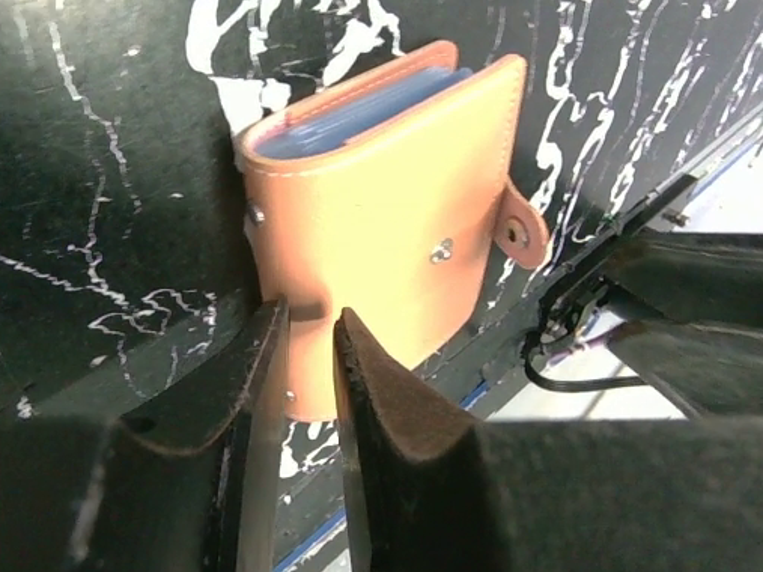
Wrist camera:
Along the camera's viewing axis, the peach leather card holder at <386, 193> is 138 millimetres out.
